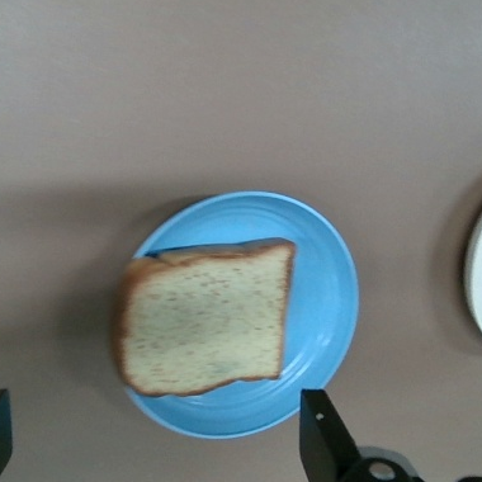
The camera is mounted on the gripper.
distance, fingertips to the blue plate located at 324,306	27.7 centimetres
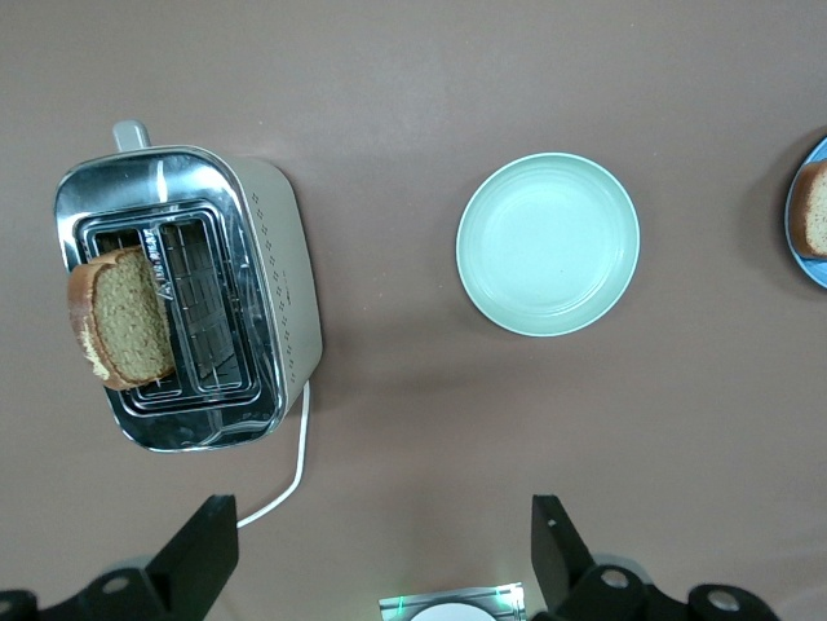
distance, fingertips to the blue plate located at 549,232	45.0 centimetres
